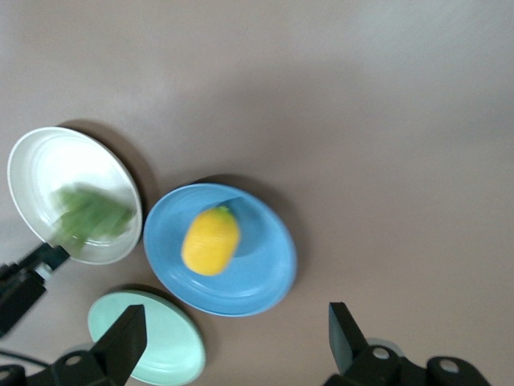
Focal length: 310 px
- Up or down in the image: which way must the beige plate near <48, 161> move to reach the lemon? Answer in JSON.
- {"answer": "down"}
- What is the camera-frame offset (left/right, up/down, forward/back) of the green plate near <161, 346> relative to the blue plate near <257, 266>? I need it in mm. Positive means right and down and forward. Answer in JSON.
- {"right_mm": -160, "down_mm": 159, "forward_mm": 103}
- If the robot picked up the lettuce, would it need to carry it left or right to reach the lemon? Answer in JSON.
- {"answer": "right"}
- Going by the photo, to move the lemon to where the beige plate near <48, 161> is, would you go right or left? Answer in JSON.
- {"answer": "left"}
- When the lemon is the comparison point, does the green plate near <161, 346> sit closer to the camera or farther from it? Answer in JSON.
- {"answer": "farther"}
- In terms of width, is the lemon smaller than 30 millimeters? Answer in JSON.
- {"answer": false}
